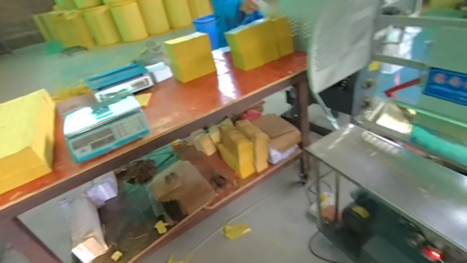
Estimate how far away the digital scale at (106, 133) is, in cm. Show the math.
Opposite edges: (65, 141), (142, 110)
True size ≈ 34.7 cm
Apparent size = √((142 − 65)² + (141 − 110)²) = 83 px
Focal length ≈ 250 px
Distance from the camera = focal length × true size / apparent size = 250 × 34.7 / 83 = 104.5 cm
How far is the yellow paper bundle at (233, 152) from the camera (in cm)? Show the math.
Opposite edges: (220, 132), (255, 169)
True size ≈ 30.9 cm
Apparent size = √((255 − 220)² + (169 − 132)²) = 51 px
Distance from the camera = focal length × true size / apparent size = 250 × 30.9 / 51 = 151.5 cm
